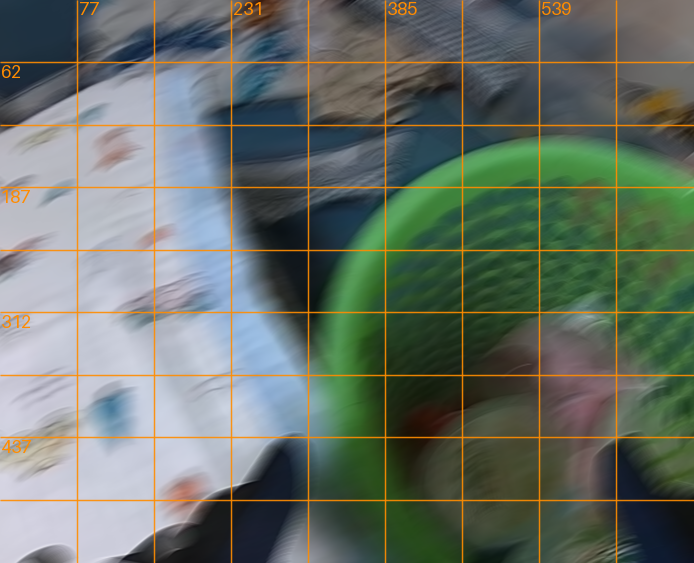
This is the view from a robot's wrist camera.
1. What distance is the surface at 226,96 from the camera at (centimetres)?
About 88.4cm
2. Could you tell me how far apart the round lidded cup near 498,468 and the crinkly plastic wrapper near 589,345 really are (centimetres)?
About 14.2cm
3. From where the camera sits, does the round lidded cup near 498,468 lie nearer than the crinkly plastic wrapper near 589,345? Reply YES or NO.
YES
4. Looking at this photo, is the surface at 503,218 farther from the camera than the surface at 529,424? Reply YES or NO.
YES
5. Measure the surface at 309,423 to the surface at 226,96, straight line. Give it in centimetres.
About 82.9cm
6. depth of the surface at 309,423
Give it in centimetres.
About 20.3cm
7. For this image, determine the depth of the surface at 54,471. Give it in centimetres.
About 18.8cm
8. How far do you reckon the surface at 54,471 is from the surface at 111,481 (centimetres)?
About 3.4cm
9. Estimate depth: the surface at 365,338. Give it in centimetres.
About 21.1cm
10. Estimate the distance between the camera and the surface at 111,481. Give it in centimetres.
About 18.7cm
